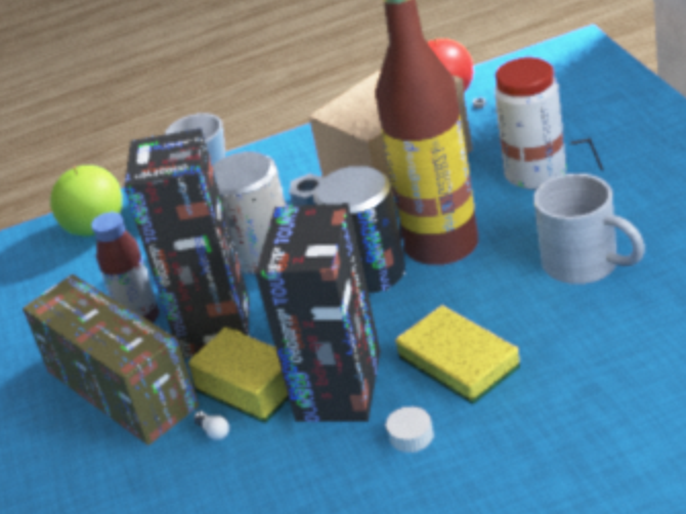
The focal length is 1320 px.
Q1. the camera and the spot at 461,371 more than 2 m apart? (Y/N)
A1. N

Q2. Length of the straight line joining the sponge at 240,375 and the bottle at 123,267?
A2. 0.18 m

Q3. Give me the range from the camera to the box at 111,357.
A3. 1.17 m

